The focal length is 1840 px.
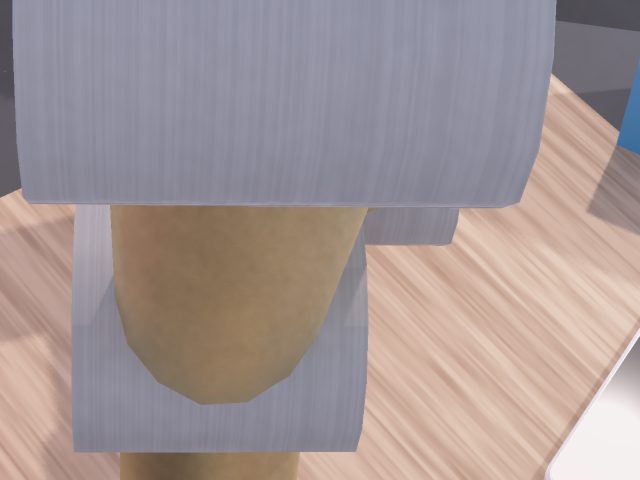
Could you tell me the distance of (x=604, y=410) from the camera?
0.726 metres

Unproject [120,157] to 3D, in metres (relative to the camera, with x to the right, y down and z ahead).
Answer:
(-0.029, -0.012, 0.268)

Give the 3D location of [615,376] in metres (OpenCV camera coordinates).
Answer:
(0.118, 0.055, 0.738)

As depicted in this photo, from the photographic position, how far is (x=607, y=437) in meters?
0.717

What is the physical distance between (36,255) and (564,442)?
0.231 m

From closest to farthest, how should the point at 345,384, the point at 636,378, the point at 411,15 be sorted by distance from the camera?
the point at 411,15 < the point at 345,384 < the point at 636,378

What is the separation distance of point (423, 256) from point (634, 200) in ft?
0.339

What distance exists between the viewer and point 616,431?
720 millimetres

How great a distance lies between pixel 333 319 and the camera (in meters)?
0.474

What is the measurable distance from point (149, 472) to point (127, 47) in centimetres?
28.3

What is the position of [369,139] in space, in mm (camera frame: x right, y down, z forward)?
(7, -15, 267)

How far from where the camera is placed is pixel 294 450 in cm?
49.8

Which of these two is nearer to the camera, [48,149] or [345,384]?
[48,149]

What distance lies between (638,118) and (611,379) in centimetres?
14.0

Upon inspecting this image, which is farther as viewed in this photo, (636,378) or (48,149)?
(636,378)

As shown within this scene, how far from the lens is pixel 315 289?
388 mm

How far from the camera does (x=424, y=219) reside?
2.002 ft

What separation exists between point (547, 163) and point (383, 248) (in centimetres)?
9.4

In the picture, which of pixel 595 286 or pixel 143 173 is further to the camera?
pixel 595 286

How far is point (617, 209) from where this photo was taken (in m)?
0.811

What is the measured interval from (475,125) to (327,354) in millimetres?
214

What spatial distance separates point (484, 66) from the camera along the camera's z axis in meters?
0.261

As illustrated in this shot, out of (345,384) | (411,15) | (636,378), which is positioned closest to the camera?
(411,15)
